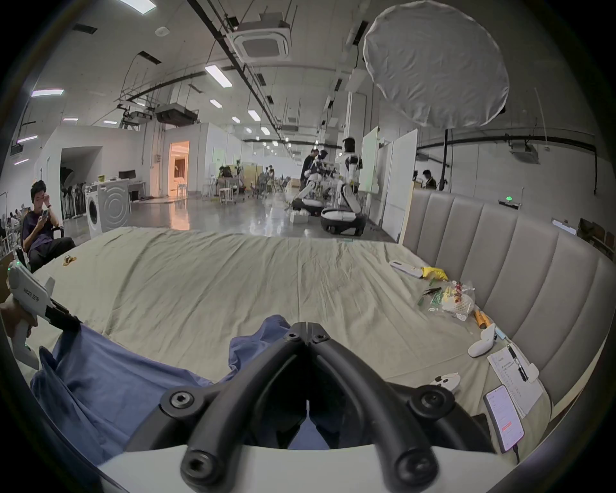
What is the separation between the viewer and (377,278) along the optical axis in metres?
0.596

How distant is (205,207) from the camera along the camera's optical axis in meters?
4.237

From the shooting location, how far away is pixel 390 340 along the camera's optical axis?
0.339m

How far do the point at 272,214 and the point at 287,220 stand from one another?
601 mm

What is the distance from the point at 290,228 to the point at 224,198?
10.734 feet

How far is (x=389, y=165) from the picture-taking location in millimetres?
2974

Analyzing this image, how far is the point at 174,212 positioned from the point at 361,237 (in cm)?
420.7

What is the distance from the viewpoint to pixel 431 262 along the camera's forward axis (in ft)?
2.315

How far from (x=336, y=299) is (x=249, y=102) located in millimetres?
7875

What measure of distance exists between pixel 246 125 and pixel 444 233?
26.441 ft

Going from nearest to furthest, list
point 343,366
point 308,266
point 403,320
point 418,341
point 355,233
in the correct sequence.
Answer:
point 343,366, point 418,341, point 403,320, point 308,266, point 355,233

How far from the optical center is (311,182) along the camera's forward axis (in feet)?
12.437

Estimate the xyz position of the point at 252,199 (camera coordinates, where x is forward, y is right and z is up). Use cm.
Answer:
(570.9, -184.7, 157.7)

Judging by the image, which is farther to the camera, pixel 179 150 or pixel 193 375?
pixel 179 150

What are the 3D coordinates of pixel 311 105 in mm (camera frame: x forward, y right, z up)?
(5995, 114, 5780)

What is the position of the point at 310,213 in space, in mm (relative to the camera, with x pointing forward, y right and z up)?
(3834, 53, 702)

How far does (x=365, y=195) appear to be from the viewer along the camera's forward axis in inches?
153.94

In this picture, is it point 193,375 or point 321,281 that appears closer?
point 193,375

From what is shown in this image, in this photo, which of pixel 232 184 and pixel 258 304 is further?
pixel 232 184

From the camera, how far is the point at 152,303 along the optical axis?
33.6 centimetres

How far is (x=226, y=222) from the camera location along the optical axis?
309.2 cm

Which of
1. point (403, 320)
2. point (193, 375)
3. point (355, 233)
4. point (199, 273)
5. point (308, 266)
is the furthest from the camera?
point (355, 233)

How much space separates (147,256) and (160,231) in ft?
1.202
